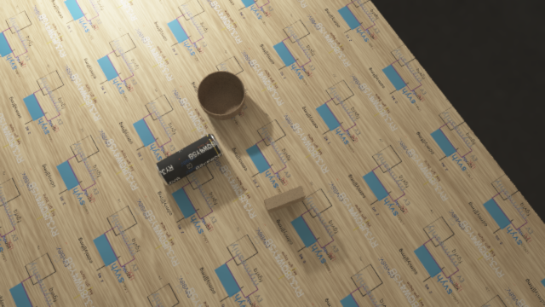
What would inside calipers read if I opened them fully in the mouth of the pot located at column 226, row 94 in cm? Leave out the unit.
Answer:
9.8
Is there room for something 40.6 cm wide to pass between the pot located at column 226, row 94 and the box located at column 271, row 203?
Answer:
no
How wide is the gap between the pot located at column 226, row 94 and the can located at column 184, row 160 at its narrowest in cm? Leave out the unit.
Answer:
3.7
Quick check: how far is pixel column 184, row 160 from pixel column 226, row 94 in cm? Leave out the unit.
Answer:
18.8
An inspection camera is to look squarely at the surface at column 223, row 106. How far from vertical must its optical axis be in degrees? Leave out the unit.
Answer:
0
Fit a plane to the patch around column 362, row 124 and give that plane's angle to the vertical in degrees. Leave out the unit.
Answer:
90
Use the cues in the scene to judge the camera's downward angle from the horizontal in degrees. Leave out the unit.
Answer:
75
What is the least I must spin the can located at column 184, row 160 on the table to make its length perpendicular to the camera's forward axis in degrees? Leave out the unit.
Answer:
31
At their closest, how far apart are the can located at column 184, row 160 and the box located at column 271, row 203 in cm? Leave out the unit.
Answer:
13.0
